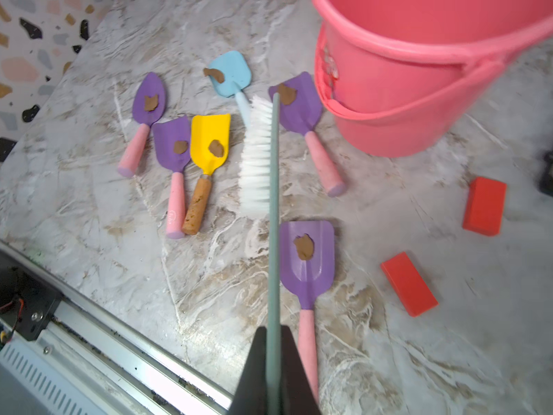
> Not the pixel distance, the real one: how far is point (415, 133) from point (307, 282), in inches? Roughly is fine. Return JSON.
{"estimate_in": 8}
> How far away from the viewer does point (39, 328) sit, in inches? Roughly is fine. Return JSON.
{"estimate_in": 14}
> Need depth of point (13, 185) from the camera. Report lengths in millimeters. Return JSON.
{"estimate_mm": 460}
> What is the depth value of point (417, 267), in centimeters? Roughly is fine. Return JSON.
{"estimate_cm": 28}
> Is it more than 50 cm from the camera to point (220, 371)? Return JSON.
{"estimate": false}
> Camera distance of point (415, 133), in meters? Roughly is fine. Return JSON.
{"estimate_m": 0.25}
